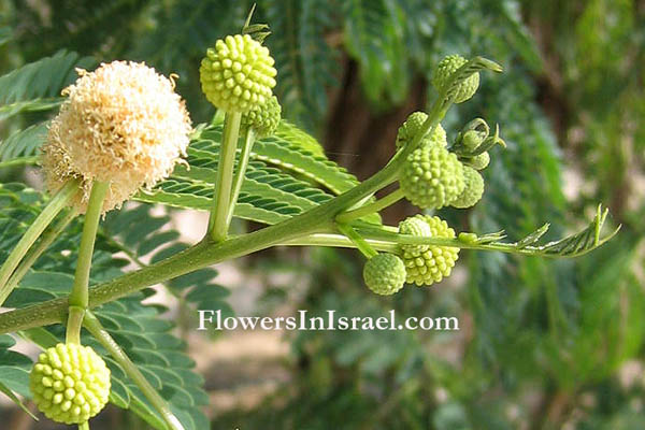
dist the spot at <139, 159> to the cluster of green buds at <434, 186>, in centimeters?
Close to 4.8 centimetres.
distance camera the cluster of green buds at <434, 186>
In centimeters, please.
20.5 centimetres or so.
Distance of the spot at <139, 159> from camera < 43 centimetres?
Yes
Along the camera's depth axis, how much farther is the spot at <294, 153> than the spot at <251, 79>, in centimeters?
5.8 centimetres.
